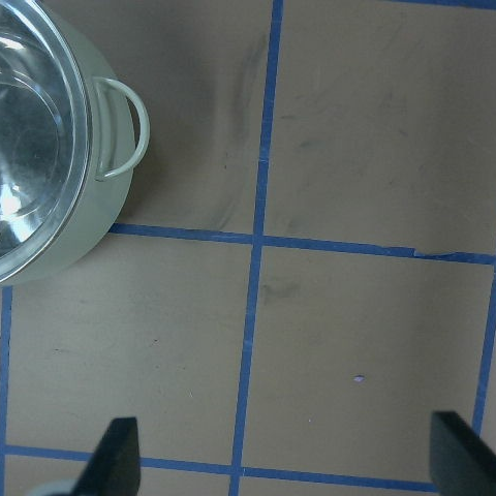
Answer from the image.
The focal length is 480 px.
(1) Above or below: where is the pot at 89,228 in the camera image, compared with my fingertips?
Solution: above
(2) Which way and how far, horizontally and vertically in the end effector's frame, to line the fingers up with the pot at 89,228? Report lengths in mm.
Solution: 137 to the left, 53 up
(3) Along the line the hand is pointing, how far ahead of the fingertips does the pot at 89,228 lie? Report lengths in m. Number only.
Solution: 0.229
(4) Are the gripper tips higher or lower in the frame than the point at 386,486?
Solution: higher
